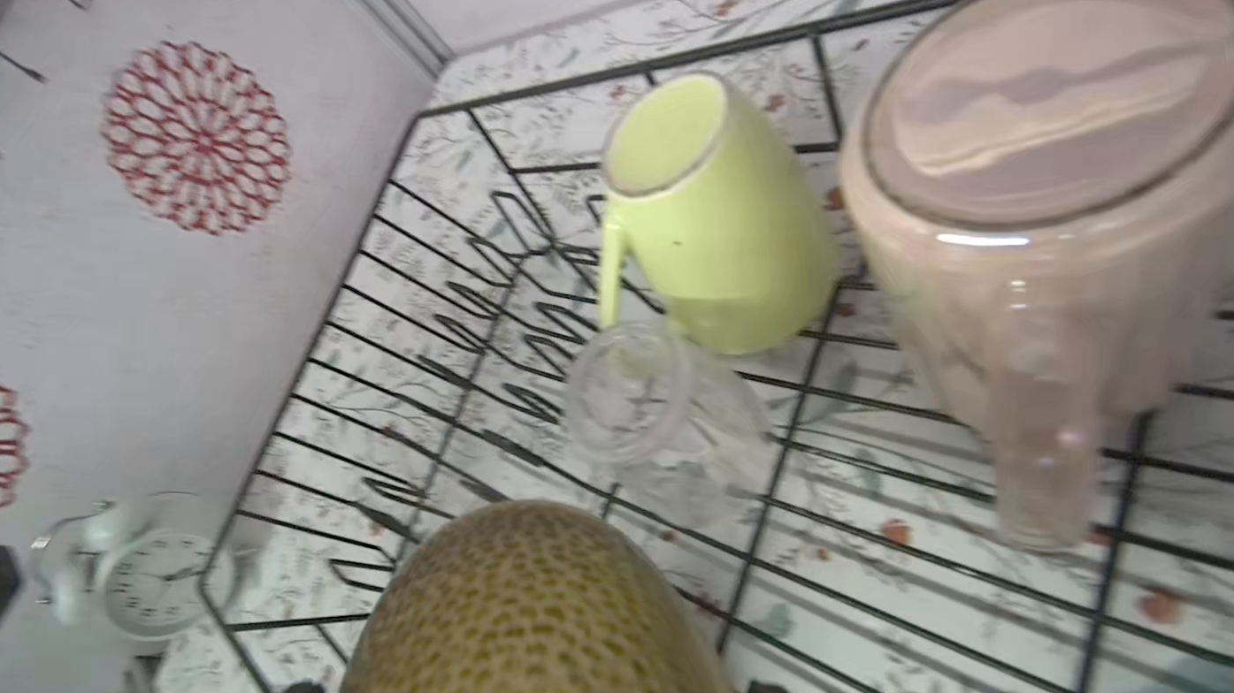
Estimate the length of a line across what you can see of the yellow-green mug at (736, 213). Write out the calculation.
Real span ≈ 9.7 cm
Opposite edges: (605, 210), (825, 216)
Apparent span = sqrt((825 - 605)^2 + (216 - 210)^2) = 220 px
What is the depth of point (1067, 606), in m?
0.21
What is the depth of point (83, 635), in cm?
61.2
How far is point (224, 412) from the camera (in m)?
0.67
